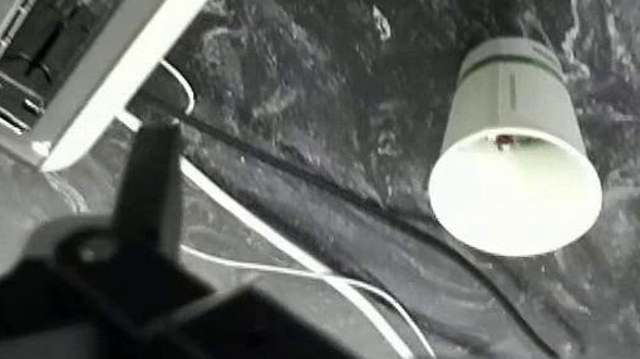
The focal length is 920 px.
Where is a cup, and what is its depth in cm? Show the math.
Position in the image: (516, 188)
Endpoints: (468, 55), (537, 253)
Span in the image = √((537 − 468)² + (253 − 55)²) = 210 px
Physical span ≈ 11.9 cm
Distance from the camera = focal length × physical span ÷ span in the image = 920 × 11.9 ÷ 210 = 52.1 cm
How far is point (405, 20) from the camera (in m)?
0.567
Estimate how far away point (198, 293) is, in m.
0.104
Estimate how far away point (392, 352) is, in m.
0.745
